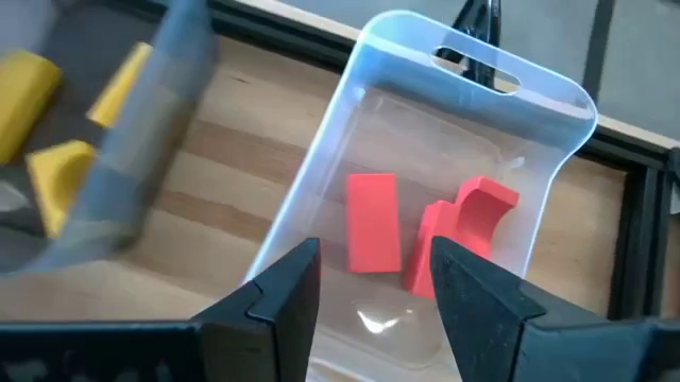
Question: Estimate the distance that separates the spot at (370,137) and the spot at (517,143). Use millimetres.
Answer: ~115 mm

Question: Estimate the distance that separates the spot at (557,50) and the spot at (276,34). Use millimetres.
Answer: ~1104 mm

Question: Estimate the distance that separates the spot at (37,288) and the spot at (281,362). Use millimetres.
Answer: ~246 mm

Question: I'd like the distance from the camera to the spot at (582,216). Use millimetres.
Answer: ~262 mm

Question: Estimate the camera's range to the spot at (37,288). Use millimetres.
Answer: ~220 mm

Question: The spot at (370,137) or the spot at (557,50): which one is nearer the camera?
Answer: the spot at (370,137)

Question: How far away does the spot at (517,143) sit from the point where this was shot in millimetres?
Answer: ~264 mm

Question: Which object has the greater depth, the spot at (281,362) or the spot at (276,34)?
Answer: the spot at (276,34)

